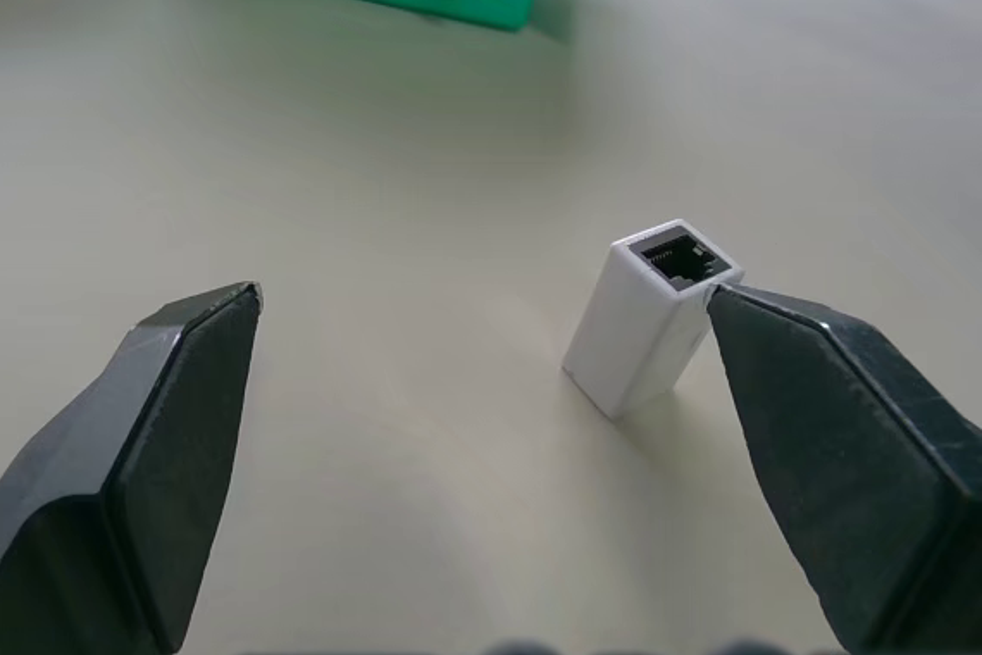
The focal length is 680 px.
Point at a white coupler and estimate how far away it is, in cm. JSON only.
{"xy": [648, 312], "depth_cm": 12.0}
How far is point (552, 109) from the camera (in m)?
0.23
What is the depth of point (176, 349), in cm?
7.5
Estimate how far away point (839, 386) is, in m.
0.07
